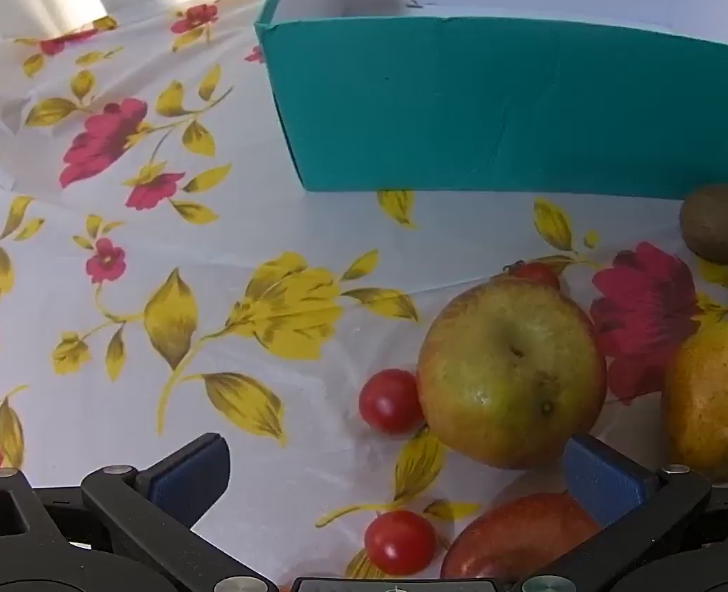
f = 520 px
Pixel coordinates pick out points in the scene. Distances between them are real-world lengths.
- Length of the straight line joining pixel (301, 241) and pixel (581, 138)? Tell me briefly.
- The distance separating pixel (301, 241) and pixel (581, 138) is roughly 15.0cm.
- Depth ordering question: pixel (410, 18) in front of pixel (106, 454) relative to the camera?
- Yes
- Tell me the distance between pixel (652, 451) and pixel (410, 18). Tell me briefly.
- Going straight from pixel (652, 451) to pixel (410, 18) covers 20.6cm.
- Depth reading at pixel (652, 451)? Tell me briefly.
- The photo places pixel (652, 451) at a depth of 19.4cm.
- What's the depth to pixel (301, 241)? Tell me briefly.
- Measured from the camera, pixel (301, 241) is 27.0cm away.
